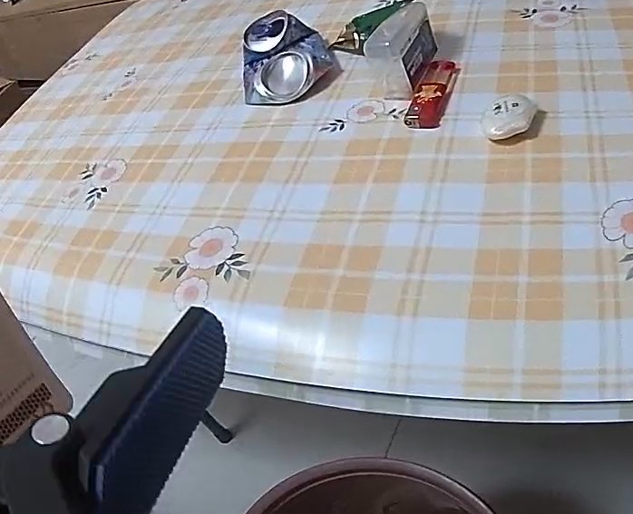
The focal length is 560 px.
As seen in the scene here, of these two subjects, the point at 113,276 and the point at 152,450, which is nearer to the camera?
the point at 152,450

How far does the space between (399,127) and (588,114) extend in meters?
0.14

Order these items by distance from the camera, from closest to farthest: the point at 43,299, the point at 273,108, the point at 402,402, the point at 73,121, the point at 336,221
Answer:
the point at 402,402 → the point at 336,221 → the point at 43,299 → the point at 273,108 → the point at 73,121

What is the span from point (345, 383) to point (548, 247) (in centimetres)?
13.5

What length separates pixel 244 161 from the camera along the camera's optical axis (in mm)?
433

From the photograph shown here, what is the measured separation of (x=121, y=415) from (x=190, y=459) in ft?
2.69

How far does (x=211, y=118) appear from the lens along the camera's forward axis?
1.618ft

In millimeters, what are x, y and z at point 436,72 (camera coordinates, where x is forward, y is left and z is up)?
(428, -95, 149)

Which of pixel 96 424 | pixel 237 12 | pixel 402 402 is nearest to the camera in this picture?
pixel 96 424

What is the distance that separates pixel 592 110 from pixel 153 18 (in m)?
0.64

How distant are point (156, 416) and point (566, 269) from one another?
248 millimetres

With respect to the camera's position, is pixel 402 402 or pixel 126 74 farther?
pixel 126 74

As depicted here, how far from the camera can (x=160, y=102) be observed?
54.8cm

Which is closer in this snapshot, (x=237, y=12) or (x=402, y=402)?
(x=402, y=402)

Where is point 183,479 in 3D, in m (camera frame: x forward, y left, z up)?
(0.812, 0.220, -0.347)

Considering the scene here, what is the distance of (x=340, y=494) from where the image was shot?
51.2cm

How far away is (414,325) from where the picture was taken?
0.29m

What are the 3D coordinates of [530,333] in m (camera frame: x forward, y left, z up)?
(0.265, -0.105, -0.041)

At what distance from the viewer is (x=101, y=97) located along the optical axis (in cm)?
60.5

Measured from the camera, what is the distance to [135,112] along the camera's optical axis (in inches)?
21.65

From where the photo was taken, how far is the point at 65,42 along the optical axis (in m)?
1.34

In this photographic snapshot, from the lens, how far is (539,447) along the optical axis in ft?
2.22

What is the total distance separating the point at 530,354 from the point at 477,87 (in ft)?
0.79
